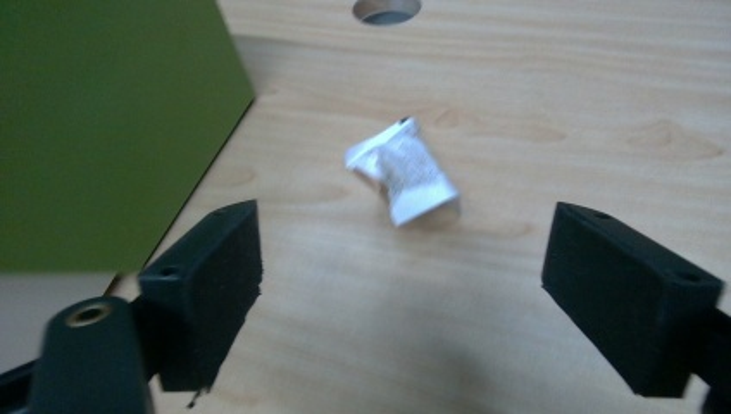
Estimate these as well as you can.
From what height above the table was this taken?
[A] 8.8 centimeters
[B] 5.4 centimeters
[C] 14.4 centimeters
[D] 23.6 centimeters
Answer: C
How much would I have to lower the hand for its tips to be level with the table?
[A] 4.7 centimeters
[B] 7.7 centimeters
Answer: A
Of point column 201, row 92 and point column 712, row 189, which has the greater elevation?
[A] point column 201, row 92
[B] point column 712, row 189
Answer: A
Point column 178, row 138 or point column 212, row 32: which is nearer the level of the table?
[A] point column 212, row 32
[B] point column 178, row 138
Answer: B
